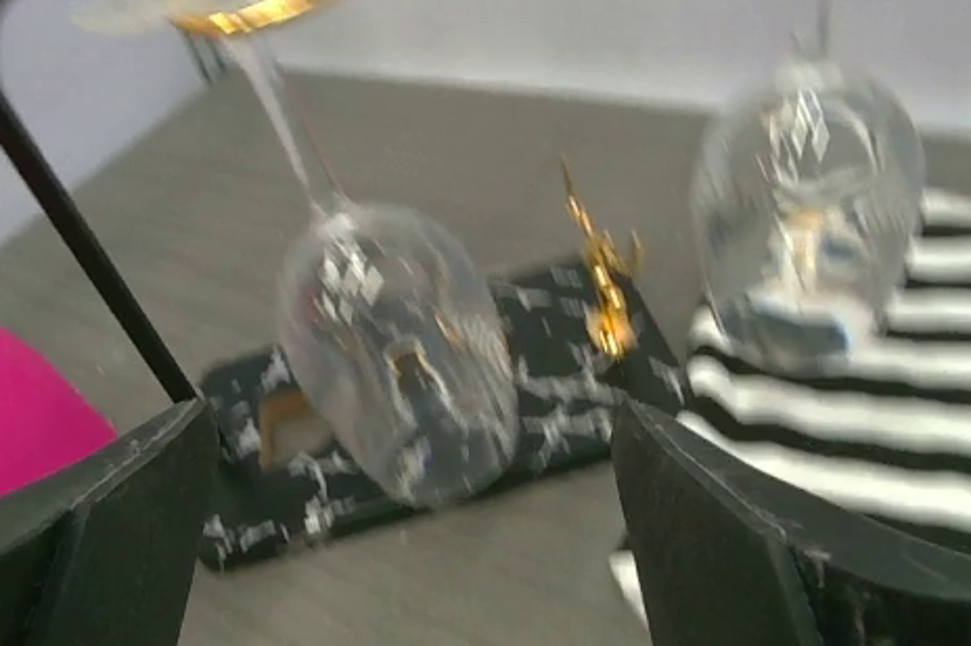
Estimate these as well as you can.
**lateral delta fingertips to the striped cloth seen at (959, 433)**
23.8 cm right, approximately.

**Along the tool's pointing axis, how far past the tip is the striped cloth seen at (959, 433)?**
Something like 11.1 cm.

